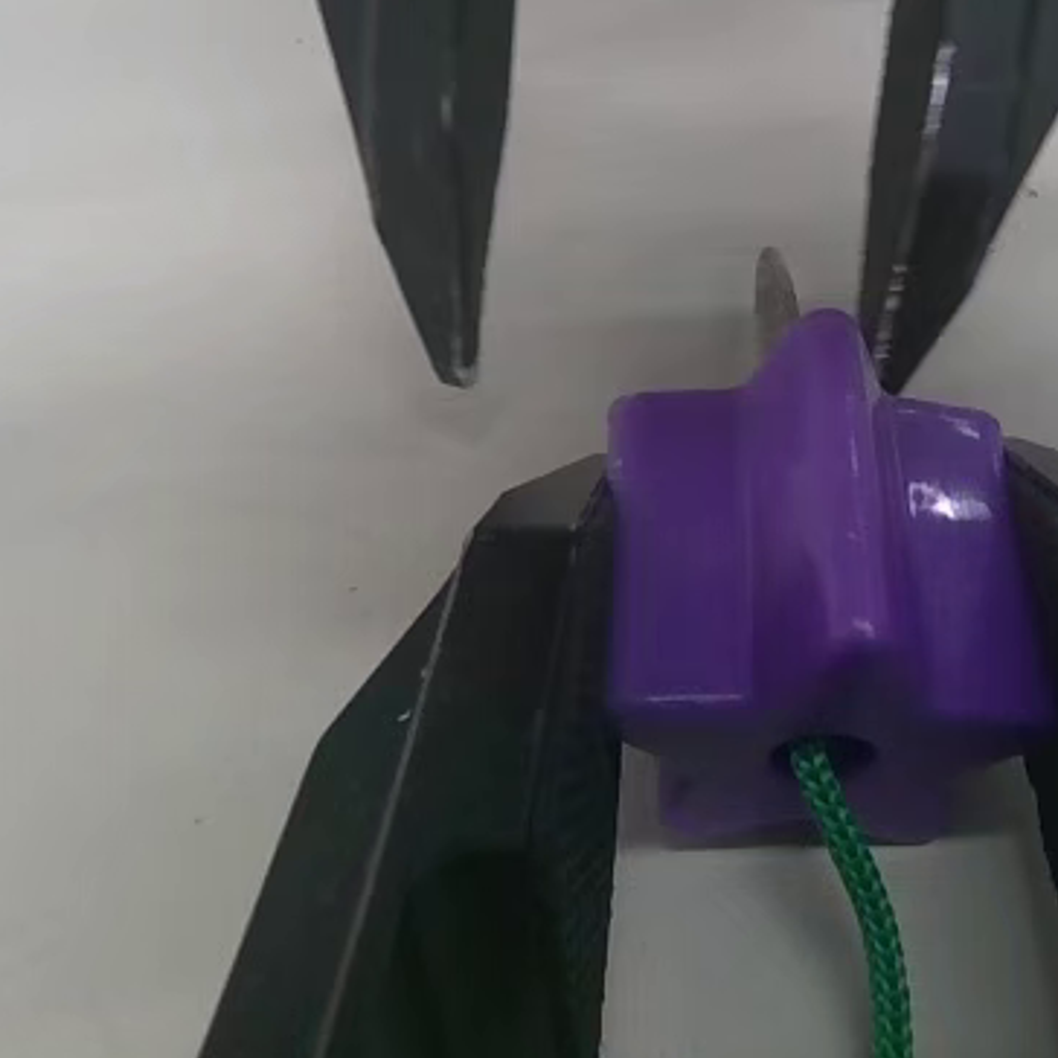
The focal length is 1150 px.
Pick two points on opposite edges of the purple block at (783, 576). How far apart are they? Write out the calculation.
Real size ≈ 2.9 cm
Edges: (615, 579), (1022, 573)
Apparent size = sqrt((1022 - 615)^2 + (579 - 573)^2) = 407 px
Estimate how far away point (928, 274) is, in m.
0.103
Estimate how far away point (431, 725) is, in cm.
6.4
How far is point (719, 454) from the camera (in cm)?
8.8
